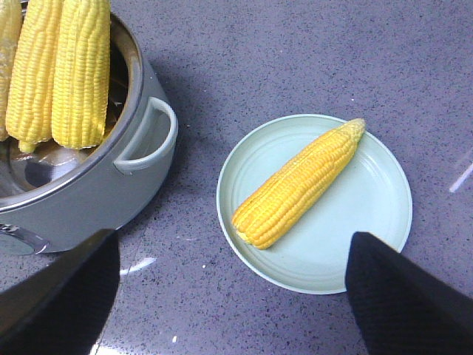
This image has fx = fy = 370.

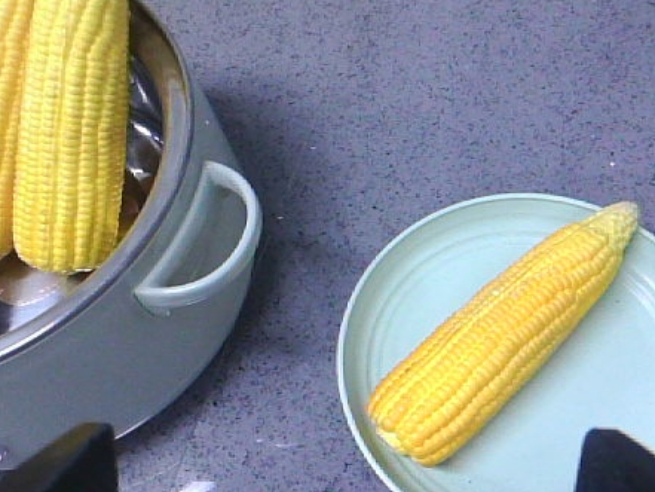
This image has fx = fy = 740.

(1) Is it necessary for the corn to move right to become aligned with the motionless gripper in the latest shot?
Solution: No.
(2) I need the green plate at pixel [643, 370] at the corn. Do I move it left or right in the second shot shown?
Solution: Left.
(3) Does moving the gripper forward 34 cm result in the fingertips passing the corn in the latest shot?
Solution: Yes.
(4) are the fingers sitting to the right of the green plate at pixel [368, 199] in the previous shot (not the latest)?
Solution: No.
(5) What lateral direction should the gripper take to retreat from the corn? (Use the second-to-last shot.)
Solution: Left.
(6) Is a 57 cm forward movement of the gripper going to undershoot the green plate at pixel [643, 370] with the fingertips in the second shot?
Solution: No.
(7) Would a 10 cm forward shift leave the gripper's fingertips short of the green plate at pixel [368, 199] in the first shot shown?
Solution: Yes.
